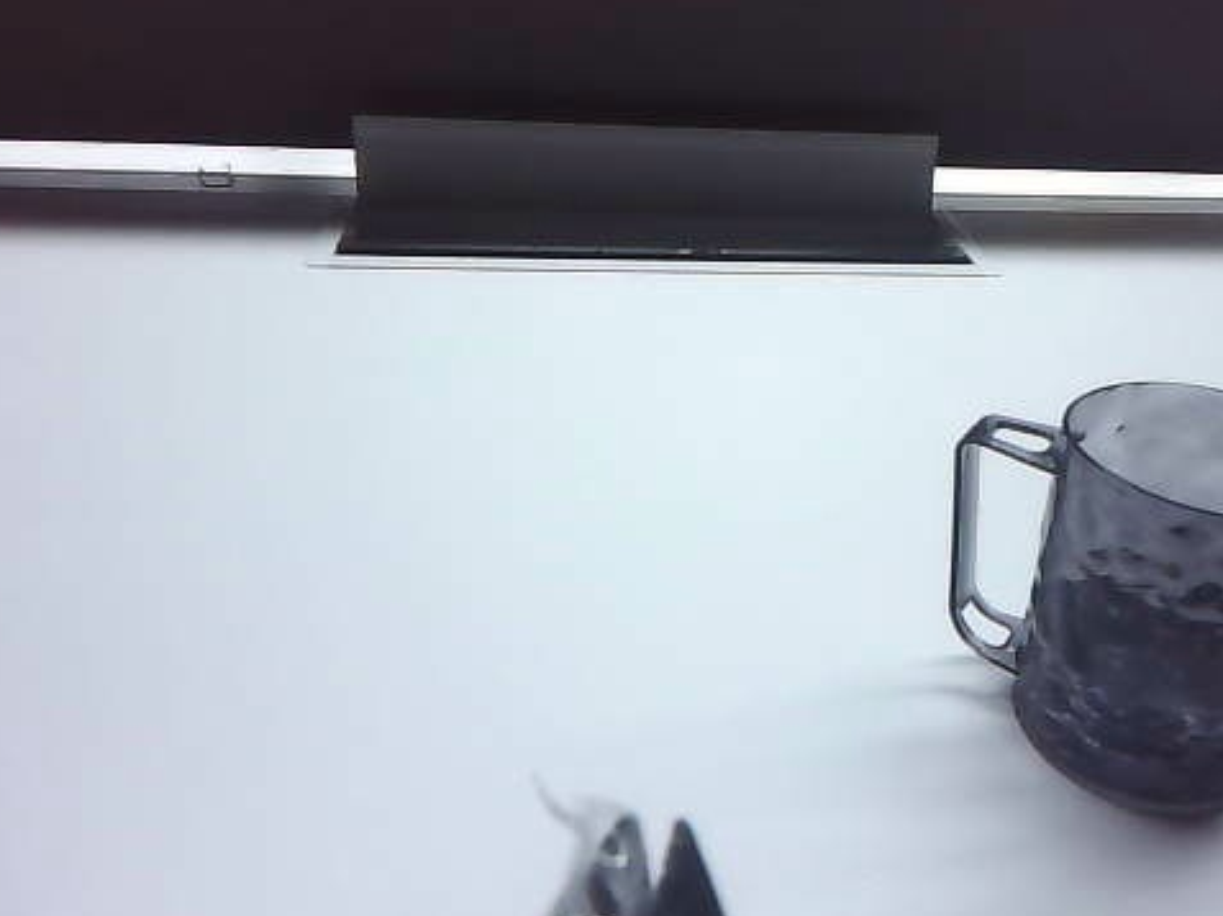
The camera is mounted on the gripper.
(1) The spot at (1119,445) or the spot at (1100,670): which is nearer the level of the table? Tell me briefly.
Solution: The one that's lower is the spot at (1100,670).
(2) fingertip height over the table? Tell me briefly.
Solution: To bring its tips level with the table, the hand must descend 16 cm.
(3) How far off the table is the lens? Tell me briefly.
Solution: The lens's height over the table is 24 cm.
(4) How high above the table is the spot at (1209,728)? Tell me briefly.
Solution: Relative to the table, the height of the spot at (1209,728) is 3 cm.
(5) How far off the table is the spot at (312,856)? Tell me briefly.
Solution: The spot at (312,856) is 0 cm above the table.
